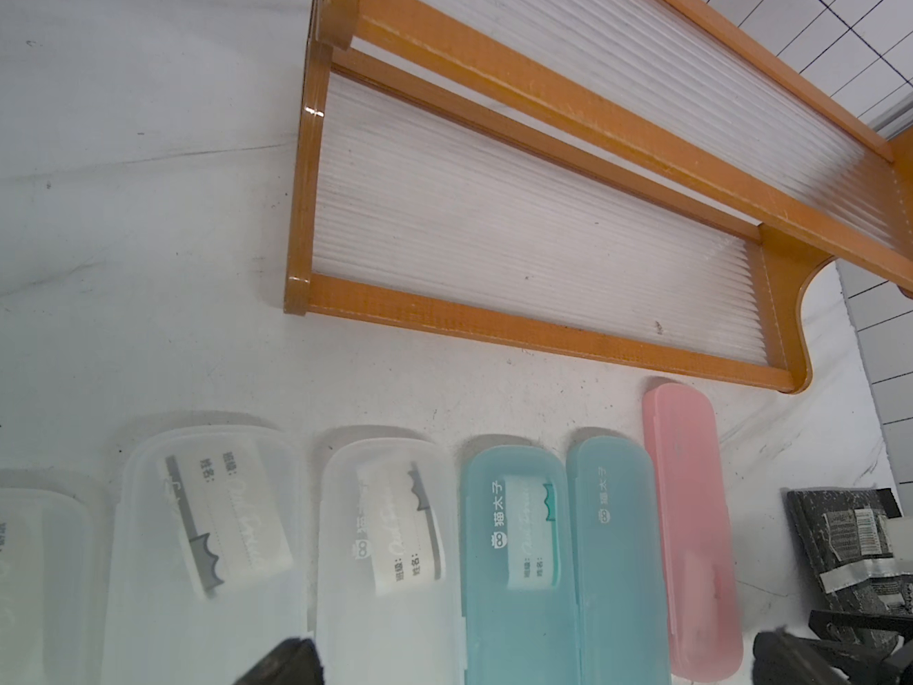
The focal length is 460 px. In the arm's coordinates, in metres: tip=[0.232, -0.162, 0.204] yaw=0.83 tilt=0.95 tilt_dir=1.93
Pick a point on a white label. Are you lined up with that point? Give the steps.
White label: at (236, 545)
Where the gripper would land if lowered straight down: (328, 600)
Offset right in the picture ≈ -0.047 m
Offset up in the picture ≈ 0.025 m
Picture right, in the arm's axes = (cos(yaw), sin(yaw)) = (cos(0.83), sin(0.83)) = (0.675, 0.738)
Picture up, in the arm's axes = (-sin(yaw), cos(yaw)) = (-0.738, 0.675)
Move = offset right × picture right + offset up × picture up = -0.047 × (0.675, 0.738) + 0.025 × (-0.738, 0.675) = (-0.050, -0.018) m
New position = tip + move = (0.232, -0.162) + (-0.050, -0.018) = (0.182, -0.180) m
Distance to move = √((-0.050)² + (-0.018)²) = 0.053 m
Lined up (within 0.02 m)? 0.053 ≥ 0.02, so no
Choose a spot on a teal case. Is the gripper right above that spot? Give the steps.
Teal case: at (522, 620)
Where the gripper would land if lowered straight down: (328, 600)
Offset right in the picture ≈ 0.113 m
Offset up in the picture ≈ -0.014 m
Picture right, in the arm's axes = (cos(yaw), sin(yaw)) = (cos(0.83), sin(0.83)) = (0.675, 0.738)
Picture up, in the arm's axes = (-sin(yaw), cos(yaw)) = (-0.738, 0.675)
Move = offset right × picture right + offset up × picture up = 0.113 × (0.675, 0.738) + (-0.014) × (-0.738, 0.675) = (0.087, 0.074) m
New position = tip + move = (0.232, -0.162) + (0.087, 0.074) = (0.319, -0.088) m
Distance to move = √(0.087² + 0.074²) = 0.114 m
Lined up (within 0.02 m)? 0.114 ≥ 0.02, so no
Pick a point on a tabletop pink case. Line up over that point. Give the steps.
Tabletop pink case: at (678, 410)
Where the gripper would land if lowered straight down: (328, 600)
Offset right in the picture ≈ 0.280 m
Offset up in the picture ≈ 0.140 m
Picture right, in the arm's axes = (cos(yaw), sin(yaw)) = (cos(0.83), sin(0.83)) = (0.675, 0.738)
Picture up, in the arm's axes = (-sin(yaw), cos(yaw)) = (-0.738, 0.675)
Move = offset right × picture right + offset up × picture up = 0.280 × (0.675, 0.738) + 0.140 × (-0.738, 0.675) = (0.086, 0.301) m
New position = tip + move = (0.232, -0.162) + (0.086, 0.301) = (0.318, 0.139) m
Distance to move = √(0.086² + 0.301²) = 0.313 m
Lined up before the move (within 0.02 m)? 0.313 ≥ 0.02, so no
